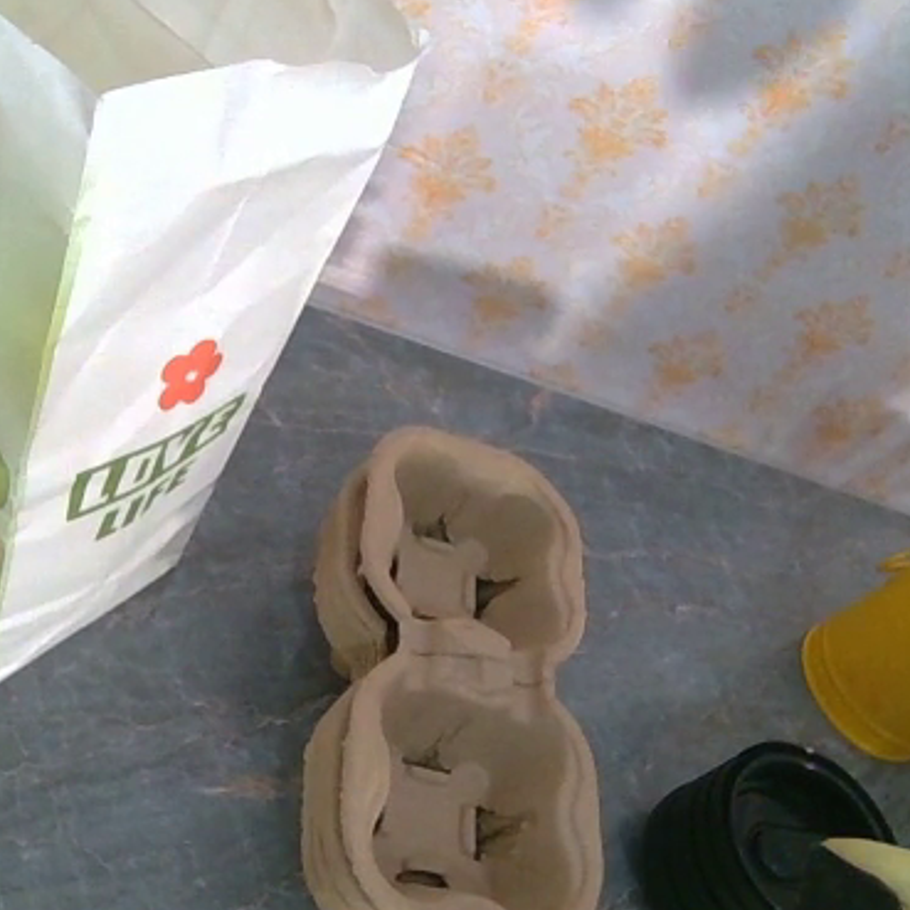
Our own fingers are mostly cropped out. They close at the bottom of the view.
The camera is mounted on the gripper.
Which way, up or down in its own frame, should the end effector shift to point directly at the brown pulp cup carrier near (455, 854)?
down
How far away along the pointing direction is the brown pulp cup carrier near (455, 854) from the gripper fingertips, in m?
0.219
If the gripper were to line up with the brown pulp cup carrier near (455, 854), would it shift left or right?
right
